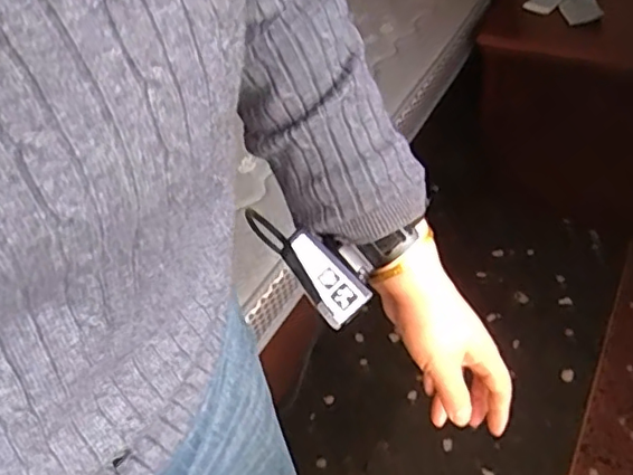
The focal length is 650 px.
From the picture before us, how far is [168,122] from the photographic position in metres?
0.191

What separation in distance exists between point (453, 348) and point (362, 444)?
2.614 feet

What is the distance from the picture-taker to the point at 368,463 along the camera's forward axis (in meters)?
1.169

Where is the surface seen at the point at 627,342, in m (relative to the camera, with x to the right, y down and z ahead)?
(0.617, 0.208, 1.255)

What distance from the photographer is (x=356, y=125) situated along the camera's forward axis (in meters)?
0.418

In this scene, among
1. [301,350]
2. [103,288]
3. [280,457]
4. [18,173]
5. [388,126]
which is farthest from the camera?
[301,350]

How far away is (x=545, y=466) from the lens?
3.718ft

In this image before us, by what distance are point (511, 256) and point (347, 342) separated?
1.403 feet

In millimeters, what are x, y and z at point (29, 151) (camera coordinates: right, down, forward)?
(-71, -21, 166)

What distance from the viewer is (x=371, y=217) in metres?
0.423

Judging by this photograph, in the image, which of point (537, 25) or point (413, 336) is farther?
point (537, 25)

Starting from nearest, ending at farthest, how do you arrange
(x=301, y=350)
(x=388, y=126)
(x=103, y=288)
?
(x=103, y=288)
(x=388, y=126)
(x=301, y=350)

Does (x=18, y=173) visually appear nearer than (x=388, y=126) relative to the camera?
Yes

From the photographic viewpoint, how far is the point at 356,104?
1.358 feet

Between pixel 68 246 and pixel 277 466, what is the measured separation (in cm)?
42.5

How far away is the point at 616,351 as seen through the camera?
1242 millimetres

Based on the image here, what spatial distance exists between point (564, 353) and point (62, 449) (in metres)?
1.196

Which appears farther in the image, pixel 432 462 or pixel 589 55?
pixel 589 55

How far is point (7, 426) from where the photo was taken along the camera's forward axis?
8.95 inches

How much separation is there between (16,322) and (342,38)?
0.889 ft

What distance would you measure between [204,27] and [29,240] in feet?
0.255

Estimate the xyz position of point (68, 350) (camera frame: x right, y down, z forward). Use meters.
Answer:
(-0.085, 0.039, 0.231)

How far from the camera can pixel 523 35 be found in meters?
1.347
